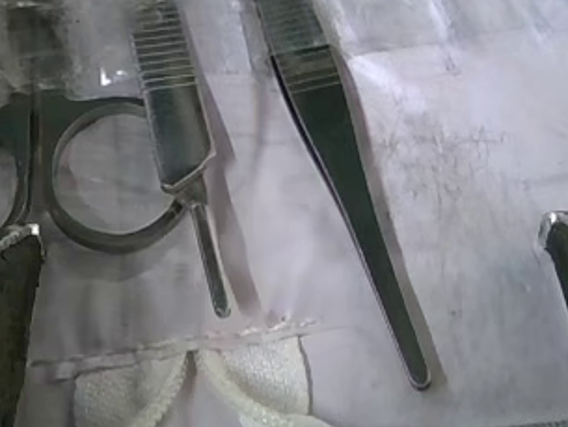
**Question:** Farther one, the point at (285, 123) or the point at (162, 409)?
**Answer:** point at (285, 123)

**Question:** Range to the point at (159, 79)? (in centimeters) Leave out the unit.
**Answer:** 12.1

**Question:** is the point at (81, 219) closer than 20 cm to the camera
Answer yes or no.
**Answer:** yes

